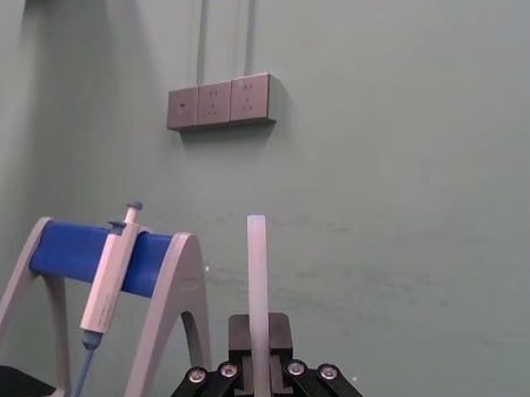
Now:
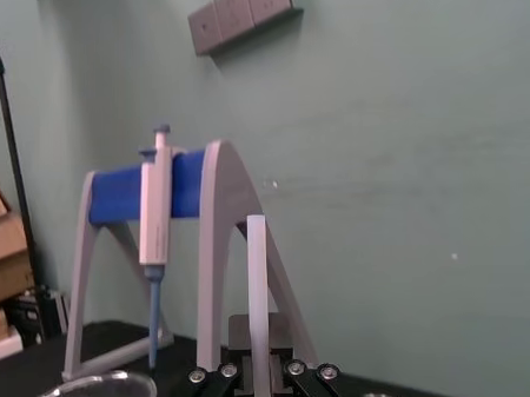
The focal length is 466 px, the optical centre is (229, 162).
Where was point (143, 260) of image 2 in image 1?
[85, 325]
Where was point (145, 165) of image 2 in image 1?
[111, 235]
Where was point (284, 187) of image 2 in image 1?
[215, 274]
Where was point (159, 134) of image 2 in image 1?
[131, 210]
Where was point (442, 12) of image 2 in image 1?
[391, 164]
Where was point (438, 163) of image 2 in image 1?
[359, 291]
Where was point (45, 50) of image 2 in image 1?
[14, 70]
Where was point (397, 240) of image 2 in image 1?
[307, 352]
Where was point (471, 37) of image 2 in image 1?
[410, 192]
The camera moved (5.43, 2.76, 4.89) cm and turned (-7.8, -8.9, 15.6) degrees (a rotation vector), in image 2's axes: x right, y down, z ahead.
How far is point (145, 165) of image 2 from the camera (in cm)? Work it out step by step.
Match in image 1: (111, 235)
Lens distortion: small
With the camera's turn undone = (111, 235) rotated by (7.8, 8.9, -15.6) degrees = (201, 189)
Parallax in x = 201 - 145 = 56 px
Pixels from centre = 201 - 229 = -28 px
Depth = (focal length × move right - pixels from centre × move ahead) / parallax = (466 × 5.43 - (-28) × 4.89) / 56 = (2530.38 - (-136.92)) / 56 = 2667.3 / 56 = 47.6 cm
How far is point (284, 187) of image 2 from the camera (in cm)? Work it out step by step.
Match in image 1: (215, 274)
Lens distortion: small
With the camera's turn undone = (215, 274) rotated by (7.8, 8.9, -15.6) degrees = (308, 200)
Parallax in x = 308 - 284 = 24 px
Pixels from centre = 308 - 229 = 79 px
Depth = (focal length × move right - pixels from centre × move ahead) / parallax = (466 × 5.43 - 79 × 4.89) / 24 = (2530.38 - 386.31) / 24 = 2144.07 / 24 = 89.3 cm
